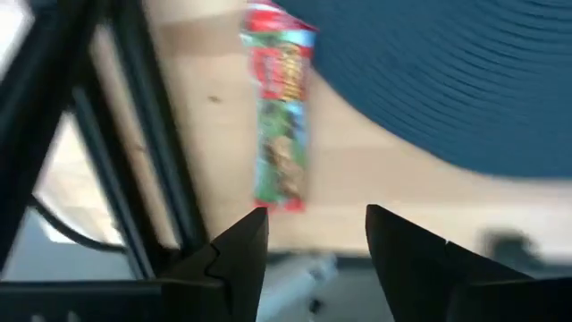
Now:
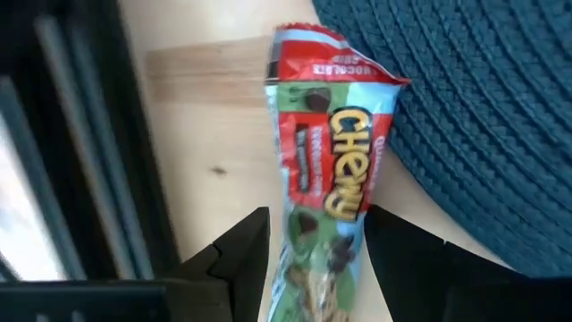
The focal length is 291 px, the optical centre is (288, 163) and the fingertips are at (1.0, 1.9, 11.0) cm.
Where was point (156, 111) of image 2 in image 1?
[167, 65]
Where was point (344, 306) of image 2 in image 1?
[299, 162]
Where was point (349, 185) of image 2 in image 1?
[292, 84]
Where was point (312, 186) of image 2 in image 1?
[274, 86]
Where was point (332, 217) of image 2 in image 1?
[285, 102]
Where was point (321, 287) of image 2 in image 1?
[282, 147]
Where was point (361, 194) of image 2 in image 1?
[299, 88]
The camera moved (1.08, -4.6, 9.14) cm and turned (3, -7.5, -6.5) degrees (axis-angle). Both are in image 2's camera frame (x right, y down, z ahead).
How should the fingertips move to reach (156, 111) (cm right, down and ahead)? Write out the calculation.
Same point in image 1: (167, 65)
Lens distortion: small
Without the rotation = (167, 65) rotated by (-3, 7.5, 6.5) degrees = (221, 75)
Parallax in x = 221 - 156 = 65 px
Pixels from centre = 221 - 288 = -67 px
Depth = (focal length · move right - pixels from centre · move ahead) / parallax = (291 · 1.08 - (-67) · 9.14) / 65 = (314.28 - (-612.38)) / 65 = 926.66 / 65 = 14.3 cm
Right of the camera = (x - centre x) · depth / focal length = (156 - 288) · 14.3 / 291 = -6.5 cm
Down from the camera = (y - centre y) · depth / focal length = (111 - 163) · 14.3 / 291 = -2.6 cm
From the fingertips = (right, down, depth) - fingertips = (-6.5, -2.6, 14.3) - (1.0, 1.9, 11.0) = (-7.5, -4.5, 3.3) cm
Between the fingers? no
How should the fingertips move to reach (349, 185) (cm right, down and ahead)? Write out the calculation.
Same point in image 1: (292, 84)
Lens distortion: small
Without the rotation = (292, 84) rotated by (-3, 7.5, 6.5) degrees = (338, 102)
Parallax in y = 102 - 185 = -83 px
Pixels from centre = 102 - 163 = -61 px
Depth = (focal length · move down - pixels from centre · move ahead) / parallax = (291 · (-4.6) - (-61) · 9.14) / (-83) = (-1338.6 - (-557.54)) / (-83) = -781.06 / (-83) = 9.4 cm
Right of the camera = (x - centre x) · depth / focal length = (349 - 288) · 9.4 / 291 = 2.0 cm
Down from the camera = (y - centre y) · depth / focal length = (185 - 163) · 9.4 / 291 = 0.7 cm
From the fingertips = (right, down, depth) - fingertips = (2.0, 0.7, 9.4) - (1.0, 1.9, 11.0) = (1.0, -1.2, -1.6) cm
Between the fingers? maybe
